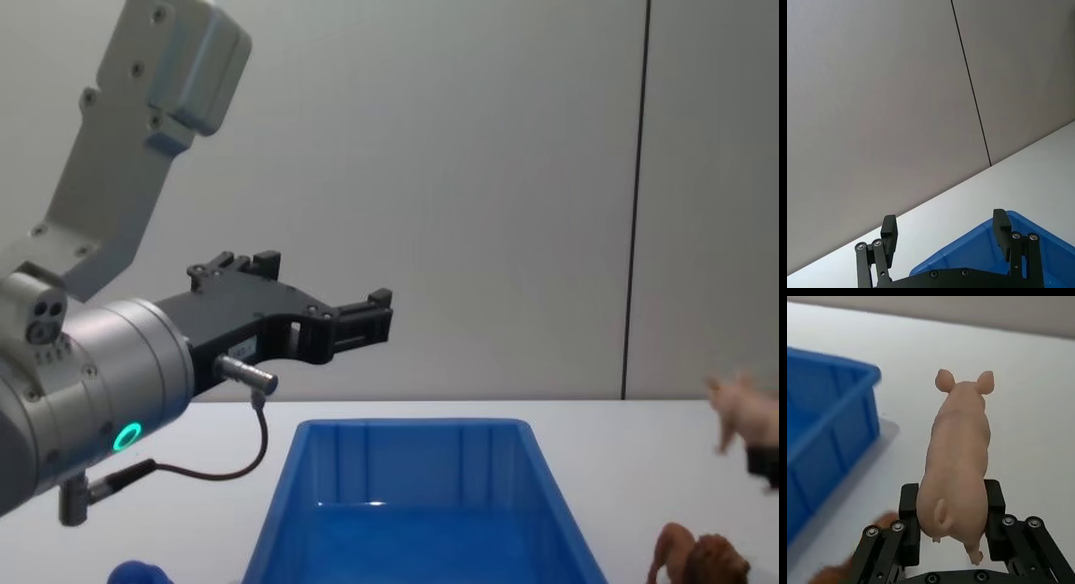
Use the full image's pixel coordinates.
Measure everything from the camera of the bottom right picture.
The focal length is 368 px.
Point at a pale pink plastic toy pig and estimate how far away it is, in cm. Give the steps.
Pixel: (960, 442)
Edges: (926, 464), (986, 467)
Size in the image = sqrt((986 - 926)^2 + (467 - 464)^2) = 60 px
Actual size ≈ 2.7 cm
Depth = focal length * actual size / size in the image = 368 * 2.7 / 60 = 16.6 cm
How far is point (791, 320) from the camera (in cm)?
58.8
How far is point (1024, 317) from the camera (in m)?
0.513
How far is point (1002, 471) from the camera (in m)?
0.320
